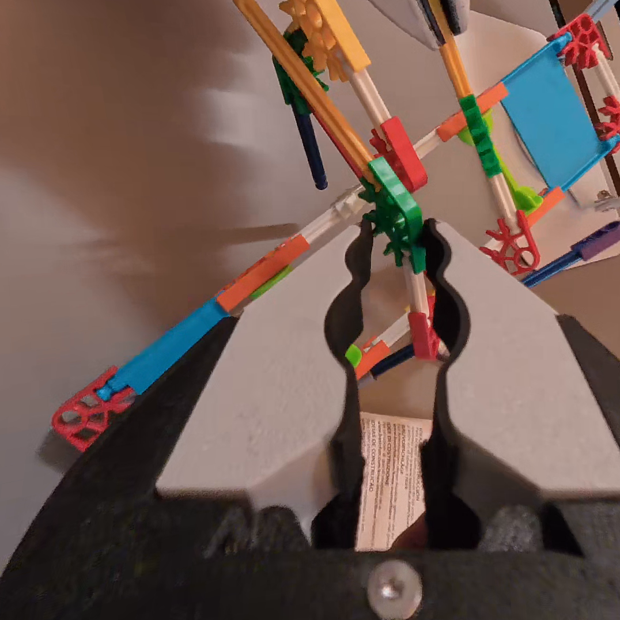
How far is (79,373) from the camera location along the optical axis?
0.187 meters

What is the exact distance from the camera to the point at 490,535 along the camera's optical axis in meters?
0.057

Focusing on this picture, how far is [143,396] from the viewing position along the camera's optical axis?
3.34 inches

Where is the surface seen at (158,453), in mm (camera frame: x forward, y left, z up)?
(75, 20, -20)

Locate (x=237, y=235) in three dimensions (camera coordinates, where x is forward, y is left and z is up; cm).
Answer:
(22.3, 3.0, 3.6)

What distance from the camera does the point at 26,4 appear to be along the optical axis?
0.669 feet

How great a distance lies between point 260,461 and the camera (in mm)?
71

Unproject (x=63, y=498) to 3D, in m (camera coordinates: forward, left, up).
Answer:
(0.072, 0.031, -0.024)

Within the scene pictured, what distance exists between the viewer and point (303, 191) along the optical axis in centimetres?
24.3

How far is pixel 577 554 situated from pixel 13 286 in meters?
0.189

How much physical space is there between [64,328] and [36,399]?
25mm

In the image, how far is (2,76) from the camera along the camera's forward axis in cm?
19.5

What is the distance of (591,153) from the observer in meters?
0.195

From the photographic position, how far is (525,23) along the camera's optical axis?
387mm
